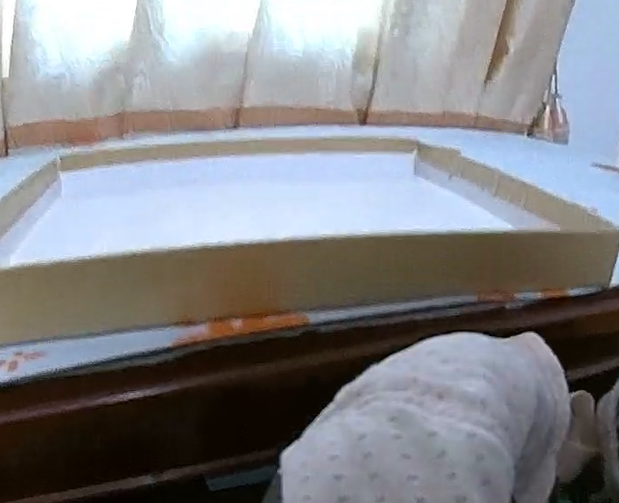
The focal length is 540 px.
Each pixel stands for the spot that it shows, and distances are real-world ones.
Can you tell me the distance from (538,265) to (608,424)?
0.304 ft

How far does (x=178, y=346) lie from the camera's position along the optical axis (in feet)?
0.531

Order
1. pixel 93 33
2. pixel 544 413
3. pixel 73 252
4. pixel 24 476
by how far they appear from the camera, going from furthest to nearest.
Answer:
1. pixel 93 33
2. pixel 73 252
3. pixel 24 476
4. pixel 544 413

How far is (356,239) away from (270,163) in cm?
22.3

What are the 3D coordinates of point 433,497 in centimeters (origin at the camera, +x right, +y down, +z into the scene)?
(1.9, 3.8, 7.7)

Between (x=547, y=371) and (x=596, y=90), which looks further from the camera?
(x=596, y=90)

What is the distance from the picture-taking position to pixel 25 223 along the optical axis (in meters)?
0.283

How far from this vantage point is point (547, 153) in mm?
622

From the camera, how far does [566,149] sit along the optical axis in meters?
0.691

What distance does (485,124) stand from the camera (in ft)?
2.596

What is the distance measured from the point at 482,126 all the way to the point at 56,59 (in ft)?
1.985

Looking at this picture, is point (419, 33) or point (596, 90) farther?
point (596, 90)

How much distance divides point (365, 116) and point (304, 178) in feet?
1.282

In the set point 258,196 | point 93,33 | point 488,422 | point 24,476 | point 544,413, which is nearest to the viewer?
point 488,422

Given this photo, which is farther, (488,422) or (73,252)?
(73,252)

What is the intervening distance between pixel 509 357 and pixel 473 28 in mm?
717

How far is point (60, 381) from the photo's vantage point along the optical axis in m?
0.147

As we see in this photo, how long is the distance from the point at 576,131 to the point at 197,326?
3.057ft

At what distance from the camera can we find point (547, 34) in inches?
29.40

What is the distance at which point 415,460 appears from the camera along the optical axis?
0.082 metres

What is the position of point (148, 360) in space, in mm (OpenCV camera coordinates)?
(-50, 32, 159)

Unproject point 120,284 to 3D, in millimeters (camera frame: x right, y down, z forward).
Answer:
(-62, 9, 171)

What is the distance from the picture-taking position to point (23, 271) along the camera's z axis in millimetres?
162
